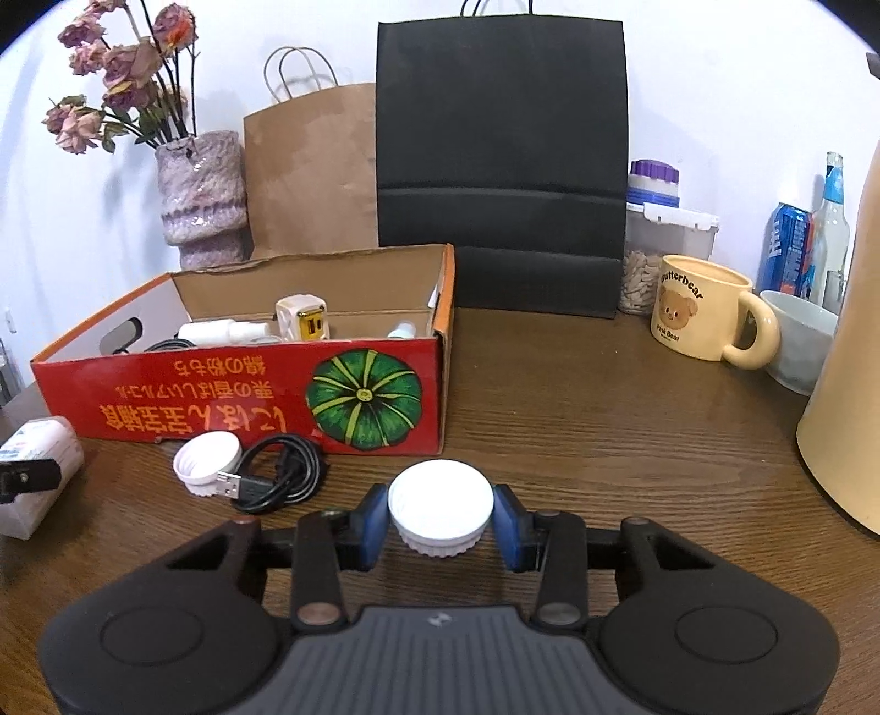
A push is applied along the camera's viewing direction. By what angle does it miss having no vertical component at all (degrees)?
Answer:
27 deg
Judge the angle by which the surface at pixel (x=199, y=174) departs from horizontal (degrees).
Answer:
90 deg
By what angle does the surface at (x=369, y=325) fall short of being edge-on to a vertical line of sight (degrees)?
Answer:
89 deg
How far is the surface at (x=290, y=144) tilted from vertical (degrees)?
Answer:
8 deg
